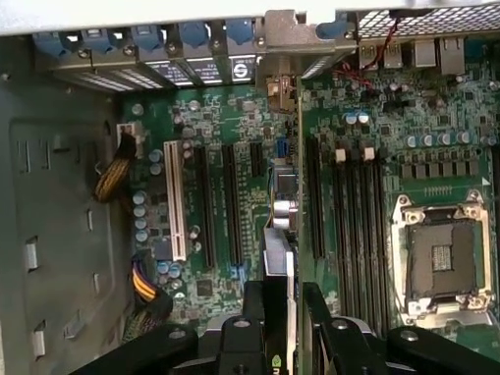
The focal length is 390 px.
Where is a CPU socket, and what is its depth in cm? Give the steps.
Pixel: (438, 256)
Edge pixels: (439, 205), (445, 325)
Size in pixels = √((445 - 439)² + (325 - 205)²) = 120 px
Real size ≈ 9.2 cm
Distance from the camera = focal length · real size / size in pixels = 390 · 9.2 / 120 = 29.9 cm
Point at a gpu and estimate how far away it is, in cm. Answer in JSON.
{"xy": [277, 262], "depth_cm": 12.8}
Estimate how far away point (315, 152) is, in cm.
27.9
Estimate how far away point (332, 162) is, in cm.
29.0
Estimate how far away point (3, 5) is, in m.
0.133
